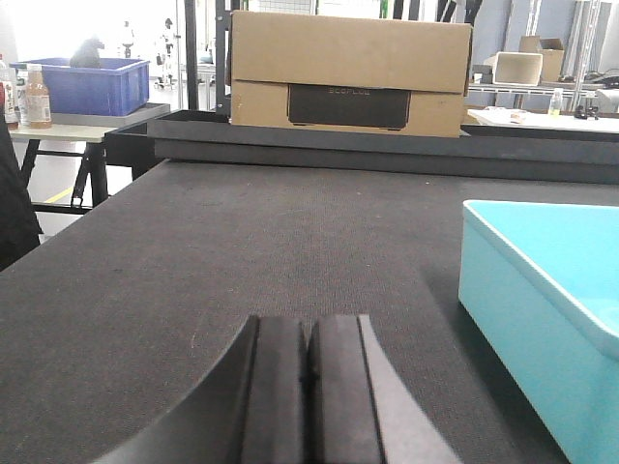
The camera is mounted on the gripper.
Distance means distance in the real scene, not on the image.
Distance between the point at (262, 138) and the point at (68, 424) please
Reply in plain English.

In the real scene, the point at (262, 138) and the point at (68, 424) are separated by 0.709 metres, point to point.

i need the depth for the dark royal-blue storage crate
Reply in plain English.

Measured from the camera, the dark royal-blue storage crate is 1.490 metres away.

